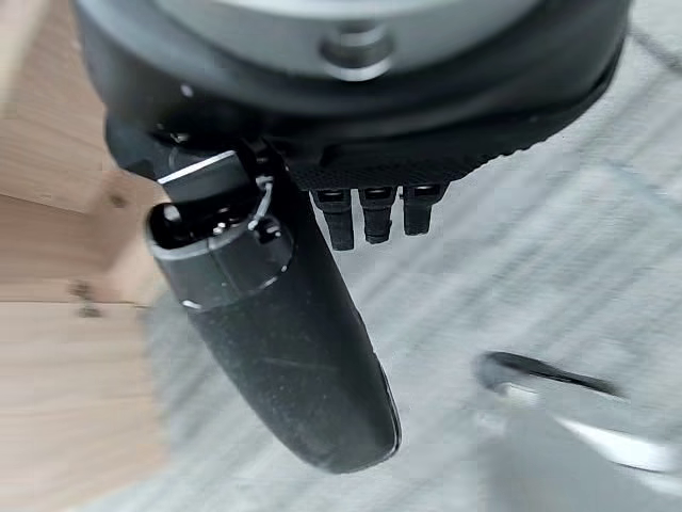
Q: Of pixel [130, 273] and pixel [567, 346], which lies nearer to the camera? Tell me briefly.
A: pixel [567, 346]
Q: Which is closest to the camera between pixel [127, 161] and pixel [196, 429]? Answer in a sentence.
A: I'd say pixel [127, 161].
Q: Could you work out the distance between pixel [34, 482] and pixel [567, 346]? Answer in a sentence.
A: The distance is about 94.3 cm.
